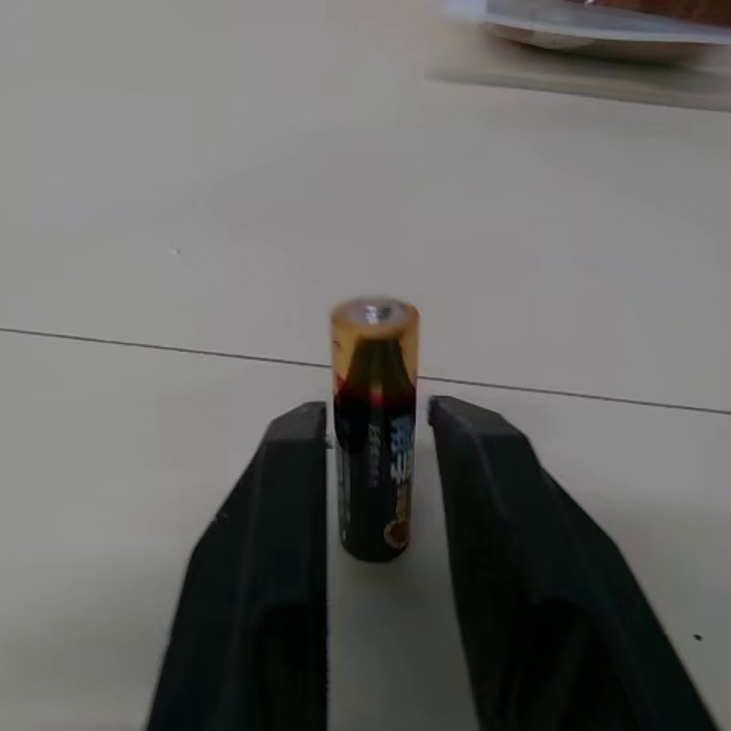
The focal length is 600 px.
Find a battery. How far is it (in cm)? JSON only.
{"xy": [373, 344], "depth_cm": 8.4}
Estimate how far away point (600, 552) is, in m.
0.065
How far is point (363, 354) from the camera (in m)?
0.084
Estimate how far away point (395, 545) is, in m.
0.102
